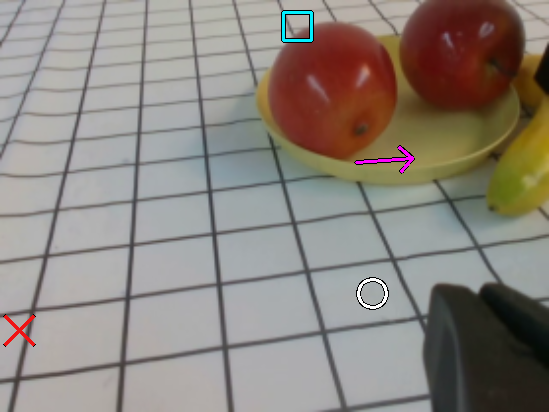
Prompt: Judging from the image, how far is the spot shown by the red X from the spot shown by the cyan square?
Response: 36.8cm

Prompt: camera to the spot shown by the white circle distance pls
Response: 25.8cm

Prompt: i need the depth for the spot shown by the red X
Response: 25.3cm

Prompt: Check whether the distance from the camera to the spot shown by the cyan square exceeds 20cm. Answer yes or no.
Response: yes

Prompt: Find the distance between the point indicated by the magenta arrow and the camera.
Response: 33.4cm

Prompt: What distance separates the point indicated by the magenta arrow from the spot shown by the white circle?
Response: 11.5cm

